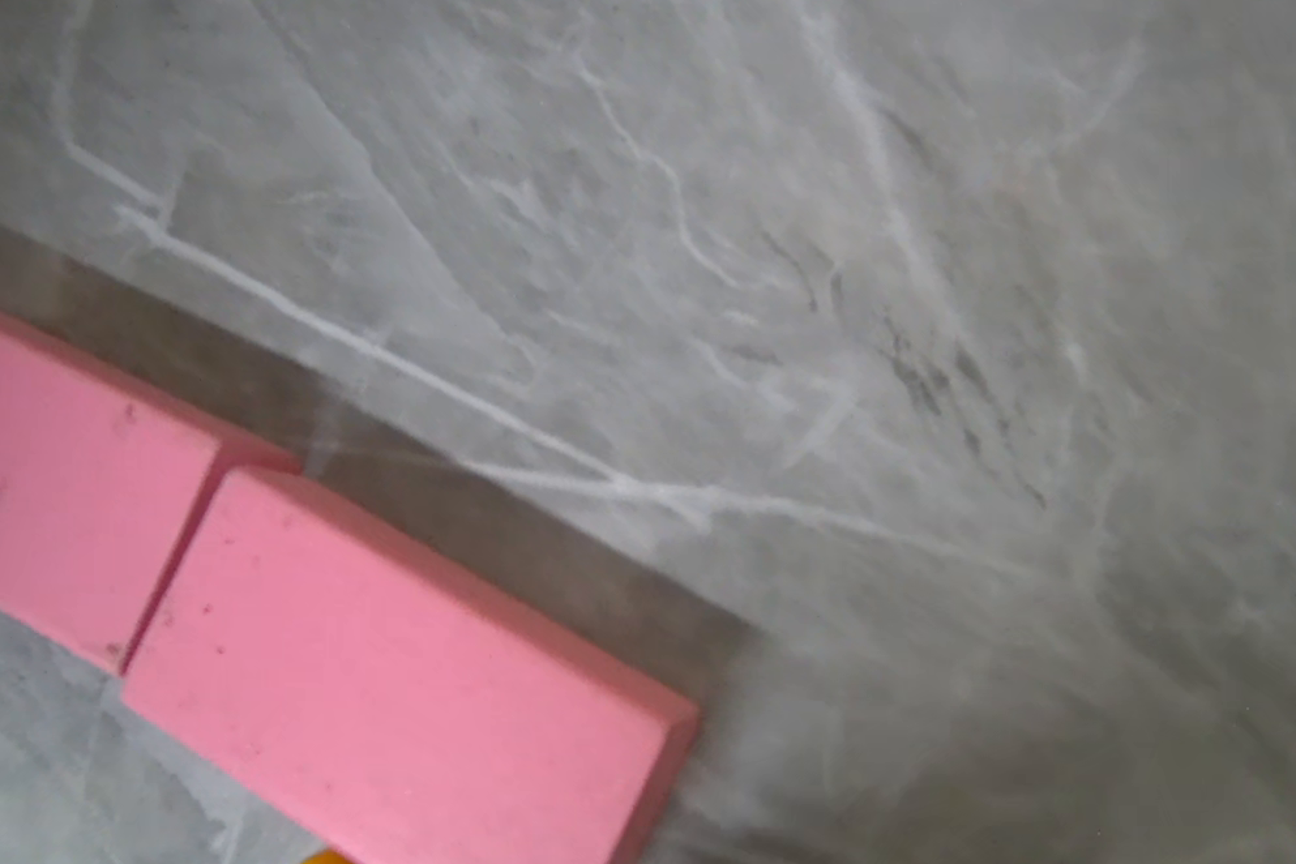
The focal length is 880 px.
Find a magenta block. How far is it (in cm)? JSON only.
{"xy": [457, 739], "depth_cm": 9.5}
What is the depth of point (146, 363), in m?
0.124
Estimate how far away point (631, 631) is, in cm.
10.9
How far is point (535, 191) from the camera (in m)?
0.118
